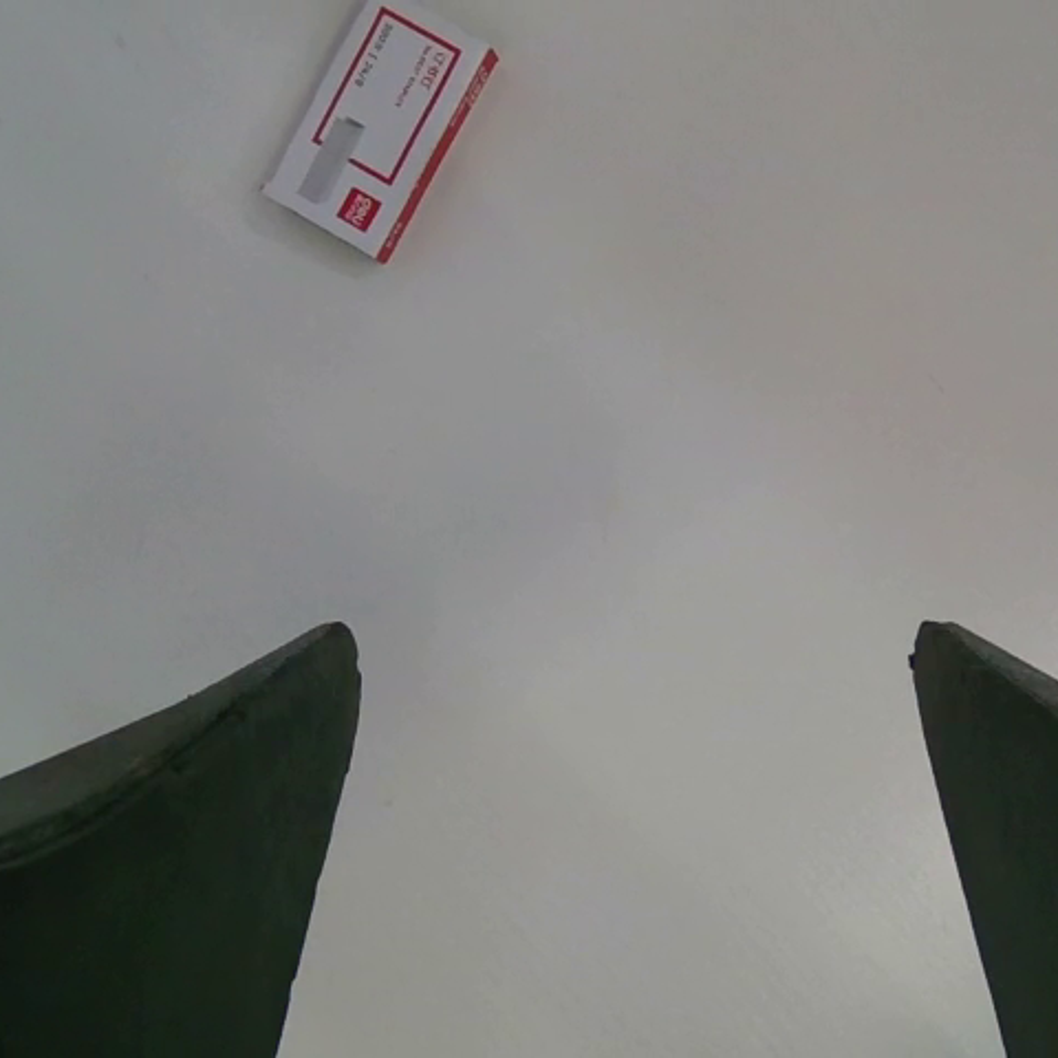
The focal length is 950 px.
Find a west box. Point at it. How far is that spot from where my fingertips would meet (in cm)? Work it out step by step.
Where the fingertips would meet: pixel (635, 648), depth ~ 14.9 cm
West box: pixel (380, 128), depth ~ 26.9 cm
Ahead = object depth - fingertip depth = 26.9 - 14.9 = 12.0 cm
Right of the fingertips ~ -7.4 cm
Down from the fingertips ~ -13.3 cm
Distance = sqrt(ahead**2 + right**2 + down**2) = sqrt(12.0**2 + (-7.4)**2 + (-13.3)**2) = 19.4 cm
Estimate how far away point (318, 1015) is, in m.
0.292
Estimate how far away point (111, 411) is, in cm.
29.1
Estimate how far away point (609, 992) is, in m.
0.283
